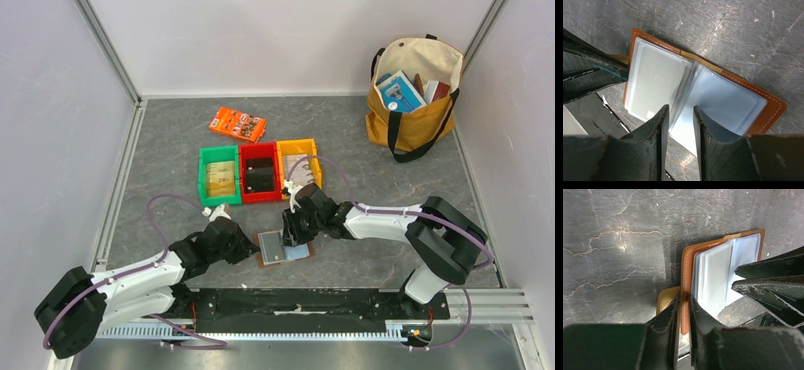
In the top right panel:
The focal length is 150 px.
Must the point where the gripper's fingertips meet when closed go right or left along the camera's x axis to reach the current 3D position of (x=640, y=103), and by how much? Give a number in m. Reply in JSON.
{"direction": "left", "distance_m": 0.051}

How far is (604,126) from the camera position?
10.59 inches

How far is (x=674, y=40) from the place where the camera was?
14.8 centimetres

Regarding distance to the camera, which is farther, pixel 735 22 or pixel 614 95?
pixel 614 95

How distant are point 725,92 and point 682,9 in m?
0.085

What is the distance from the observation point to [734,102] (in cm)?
13.4

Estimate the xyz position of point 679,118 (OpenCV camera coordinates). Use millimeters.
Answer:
(-4, 32, 173)

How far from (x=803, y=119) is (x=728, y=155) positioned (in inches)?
4.09

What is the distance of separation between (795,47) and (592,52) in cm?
17.7

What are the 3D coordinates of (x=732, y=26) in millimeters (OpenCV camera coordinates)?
(40, -52, 118)

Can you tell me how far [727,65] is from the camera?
13.0 centimetres

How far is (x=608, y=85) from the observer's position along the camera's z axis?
0.544ft

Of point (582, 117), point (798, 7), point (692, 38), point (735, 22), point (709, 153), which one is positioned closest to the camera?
point (709, 153)

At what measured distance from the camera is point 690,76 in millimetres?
148

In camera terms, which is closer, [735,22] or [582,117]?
[735,22]

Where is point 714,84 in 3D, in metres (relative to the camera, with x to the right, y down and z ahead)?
(0.030, -0.006, 0.139)

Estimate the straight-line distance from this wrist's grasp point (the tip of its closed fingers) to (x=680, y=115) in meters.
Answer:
0.024

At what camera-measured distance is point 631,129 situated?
0.234 m

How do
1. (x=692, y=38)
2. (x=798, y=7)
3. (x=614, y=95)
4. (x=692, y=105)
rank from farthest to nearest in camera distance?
(x=614, y=95)
(x=692, y=105)
(x=692, y=38)
(x=798, y=7)

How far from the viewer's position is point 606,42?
0.659 ft

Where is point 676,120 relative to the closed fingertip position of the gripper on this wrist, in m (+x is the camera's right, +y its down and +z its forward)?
(-0.006, 0.018, 0.027)

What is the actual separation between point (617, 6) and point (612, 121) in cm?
17.7

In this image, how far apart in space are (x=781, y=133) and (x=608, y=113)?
247 mm

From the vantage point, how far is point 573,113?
0.314 m

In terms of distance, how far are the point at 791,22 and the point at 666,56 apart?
4.07 inches

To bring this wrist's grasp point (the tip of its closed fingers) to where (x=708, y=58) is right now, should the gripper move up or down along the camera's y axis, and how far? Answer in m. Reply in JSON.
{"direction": "up", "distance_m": 0.048}
